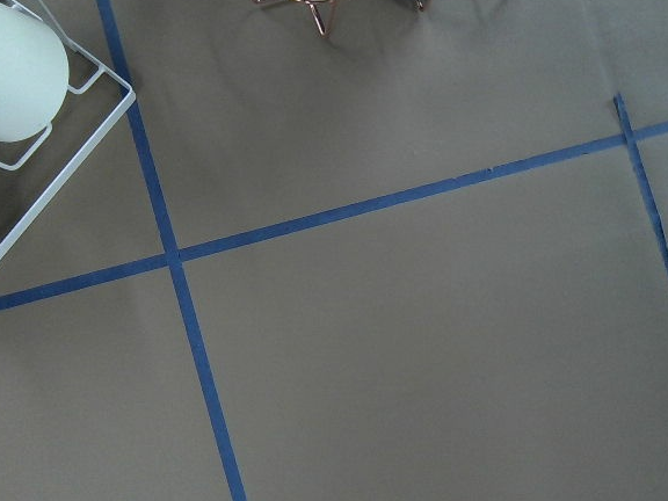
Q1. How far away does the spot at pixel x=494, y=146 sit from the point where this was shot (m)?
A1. Around 0.457 m

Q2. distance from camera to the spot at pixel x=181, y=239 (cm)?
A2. Around 41.3 cm

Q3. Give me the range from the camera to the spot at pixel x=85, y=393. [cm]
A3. Around 39.3 cm

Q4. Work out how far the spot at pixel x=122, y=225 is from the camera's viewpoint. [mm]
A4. Around 408 mm

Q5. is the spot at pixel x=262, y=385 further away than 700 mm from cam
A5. No

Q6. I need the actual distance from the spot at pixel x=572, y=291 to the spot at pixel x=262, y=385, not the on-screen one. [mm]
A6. Around 269 mm

